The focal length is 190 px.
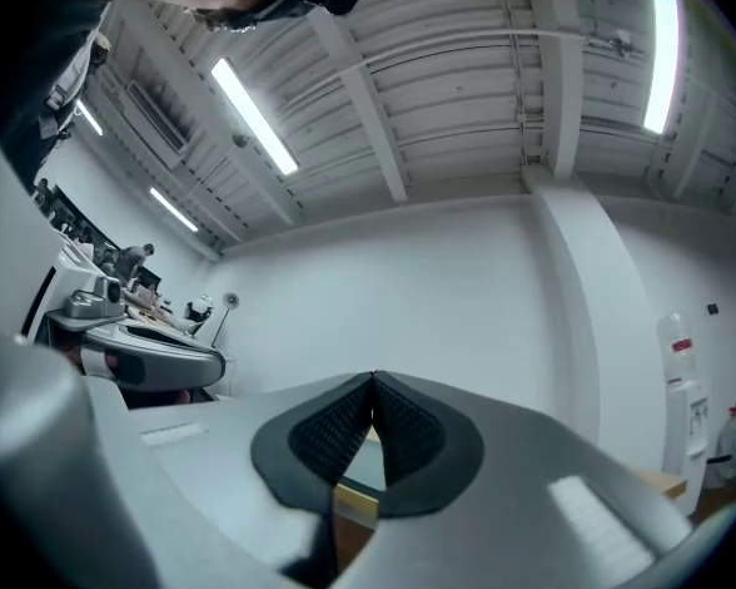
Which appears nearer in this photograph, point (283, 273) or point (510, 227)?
point (510, 227)

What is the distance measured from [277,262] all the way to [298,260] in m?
0.440

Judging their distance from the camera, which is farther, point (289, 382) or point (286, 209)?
point (286, 209)

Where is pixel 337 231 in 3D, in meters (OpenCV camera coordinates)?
(-0.380, -0.771, 2.230)

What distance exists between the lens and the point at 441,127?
1.289 m

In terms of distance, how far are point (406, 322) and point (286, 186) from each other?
2.435m

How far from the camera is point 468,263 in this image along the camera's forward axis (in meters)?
1.308

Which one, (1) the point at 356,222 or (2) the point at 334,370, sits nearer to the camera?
(2) the point at 334,370

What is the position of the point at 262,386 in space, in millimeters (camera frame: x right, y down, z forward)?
(-1006, 884, 1607)

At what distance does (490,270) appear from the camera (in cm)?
121.3

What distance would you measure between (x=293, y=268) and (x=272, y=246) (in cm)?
95.3

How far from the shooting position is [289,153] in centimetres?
135.3

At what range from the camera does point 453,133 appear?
4.272 ft

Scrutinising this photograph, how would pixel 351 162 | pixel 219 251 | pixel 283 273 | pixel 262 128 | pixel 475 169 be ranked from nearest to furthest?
pixel 262 128 < pixel 475 169 < pixel 351 162 < pixel 283 273 < pixel 219 251

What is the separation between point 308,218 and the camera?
257.2 cm

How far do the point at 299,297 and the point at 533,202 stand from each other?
2.444m

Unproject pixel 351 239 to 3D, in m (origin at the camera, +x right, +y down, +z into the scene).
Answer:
(-0.191, -0.603, 2.045)

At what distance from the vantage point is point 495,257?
1.232m

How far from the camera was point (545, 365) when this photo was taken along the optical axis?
801 mm

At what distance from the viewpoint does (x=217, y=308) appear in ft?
8.939

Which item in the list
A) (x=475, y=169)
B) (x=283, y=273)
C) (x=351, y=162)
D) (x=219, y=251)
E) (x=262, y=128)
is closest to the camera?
(x=262, y=128)

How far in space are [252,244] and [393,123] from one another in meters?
3.122

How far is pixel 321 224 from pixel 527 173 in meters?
2.404
